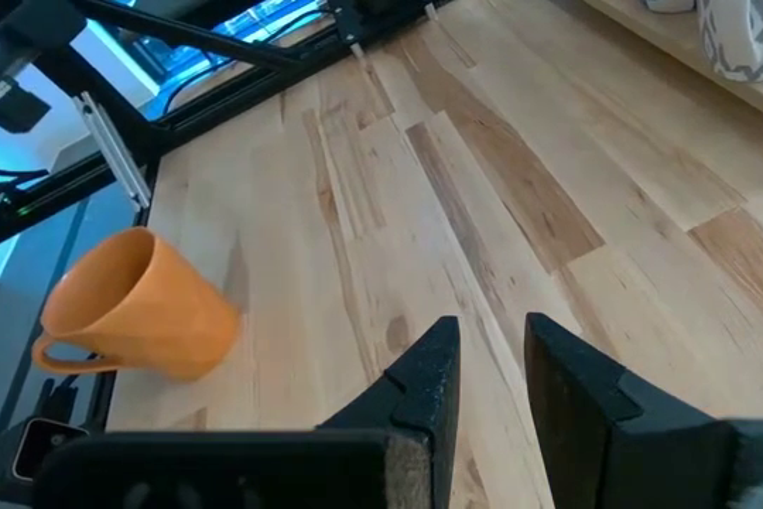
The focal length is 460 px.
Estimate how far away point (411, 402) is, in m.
0.065
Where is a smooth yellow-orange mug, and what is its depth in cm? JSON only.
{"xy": [136, 311], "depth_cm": 29.0}
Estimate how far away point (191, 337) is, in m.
0.330
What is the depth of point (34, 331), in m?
2.014
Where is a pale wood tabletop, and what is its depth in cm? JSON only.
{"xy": [554, 269], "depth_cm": 30.6}
